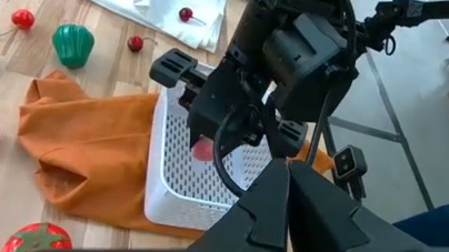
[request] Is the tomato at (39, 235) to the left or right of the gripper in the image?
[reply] Left
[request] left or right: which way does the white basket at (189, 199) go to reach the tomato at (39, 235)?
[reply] Left
